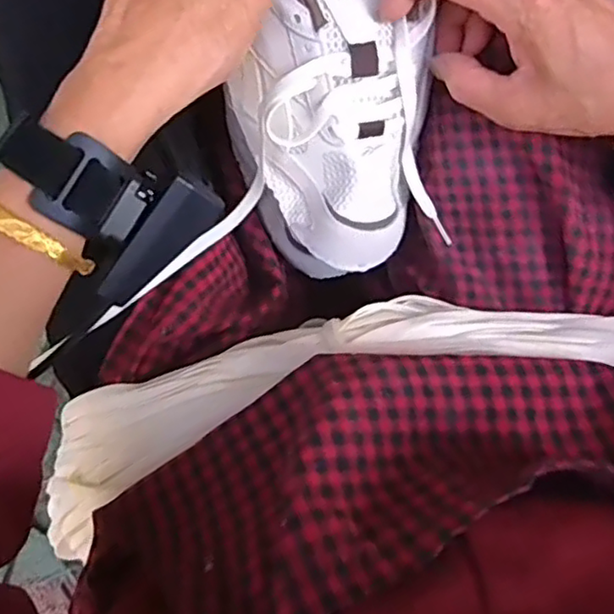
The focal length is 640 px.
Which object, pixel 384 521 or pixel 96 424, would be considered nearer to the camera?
pixel 384 521

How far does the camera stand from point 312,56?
0.321 m

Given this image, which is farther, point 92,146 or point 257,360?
point 257,360

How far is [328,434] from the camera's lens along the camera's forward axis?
0.273 meters

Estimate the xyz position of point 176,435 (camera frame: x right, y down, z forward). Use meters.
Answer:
(-0.069, 0.067, 0.341)

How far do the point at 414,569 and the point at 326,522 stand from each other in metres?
0.034

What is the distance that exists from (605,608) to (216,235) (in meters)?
0.273

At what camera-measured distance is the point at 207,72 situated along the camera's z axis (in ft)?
0.878

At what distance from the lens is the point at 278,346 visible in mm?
360

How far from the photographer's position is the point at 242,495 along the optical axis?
28.1 cm

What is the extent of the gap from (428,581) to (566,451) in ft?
0.378

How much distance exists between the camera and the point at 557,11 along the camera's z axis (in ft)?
0.941

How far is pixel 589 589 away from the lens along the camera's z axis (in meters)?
0.225

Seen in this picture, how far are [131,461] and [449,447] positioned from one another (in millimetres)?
168

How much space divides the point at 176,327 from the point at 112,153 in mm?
127

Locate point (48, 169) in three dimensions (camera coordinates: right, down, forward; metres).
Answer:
(-0.100, -0.053, 0.241)

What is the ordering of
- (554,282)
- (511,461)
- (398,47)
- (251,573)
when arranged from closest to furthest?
(251,573)
(511,461)
(398,47)
(554,282)

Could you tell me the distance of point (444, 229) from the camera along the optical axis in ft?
1.284

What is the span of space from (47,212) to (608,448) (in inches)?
10.45

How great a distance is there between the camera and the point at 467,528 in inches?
9.36

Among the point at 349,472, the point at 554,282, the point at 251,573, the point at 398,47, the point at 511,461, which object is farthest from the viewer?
the point at 554,282

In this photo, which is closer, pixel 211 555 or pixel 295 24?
pixel 211 555

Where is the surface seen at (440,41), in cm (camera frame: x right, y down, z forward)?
(7.6, -15.2, 35.9)
